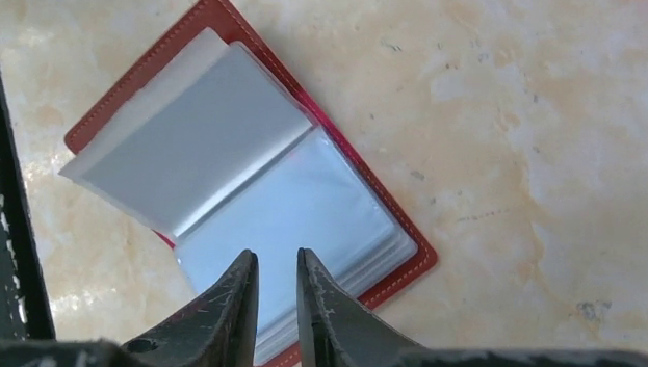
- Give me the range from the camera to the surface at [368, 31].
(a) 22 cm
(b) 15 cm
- (a) 22 cm
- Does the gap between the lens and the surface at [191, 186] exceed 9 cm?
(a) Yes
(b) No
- (a) Yes
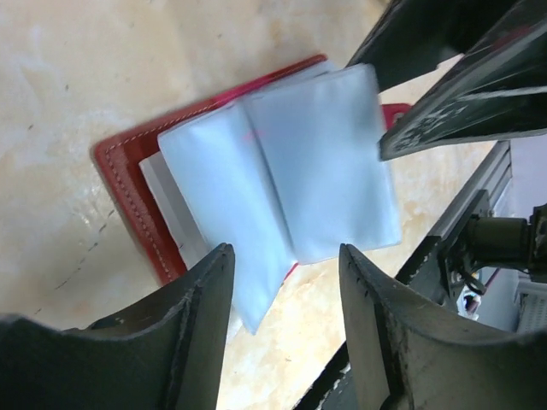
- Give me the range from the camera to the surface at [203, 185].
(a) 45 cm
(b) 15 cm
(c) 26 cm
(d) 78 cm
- (b) 15 cm
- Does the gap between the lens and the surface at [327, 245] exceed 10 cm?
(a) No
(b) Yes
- (b) Yes
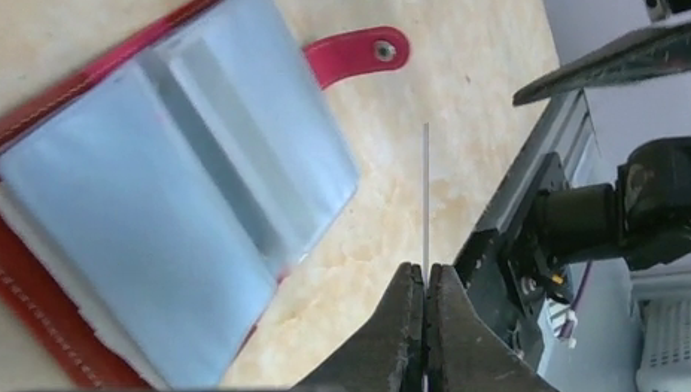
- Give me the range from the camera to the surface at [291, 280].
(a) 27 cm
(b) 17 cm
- (a) 27 cm
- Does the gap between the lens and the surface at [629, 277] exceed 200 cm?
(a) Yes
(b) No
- (b) No
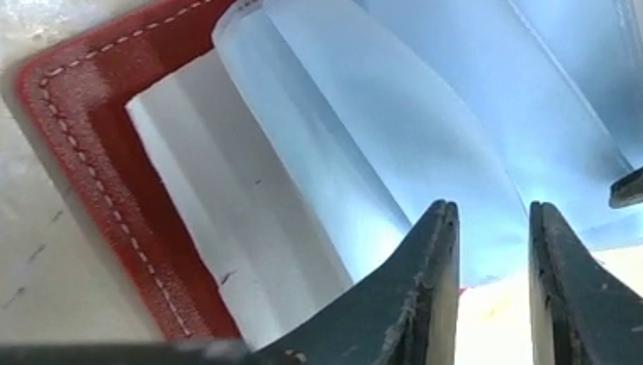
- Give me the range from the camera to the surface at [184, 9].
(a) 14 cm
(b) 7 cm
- (a) 14 cm
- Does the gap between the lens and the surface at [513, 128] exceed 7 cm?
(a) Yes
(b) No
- (a) Yes
